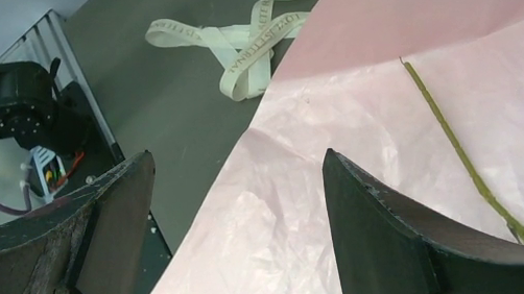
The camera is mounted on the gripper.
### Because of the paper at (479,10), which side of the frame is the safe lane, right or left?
left

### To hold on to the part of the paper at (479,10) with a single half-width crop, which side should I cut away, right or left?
left

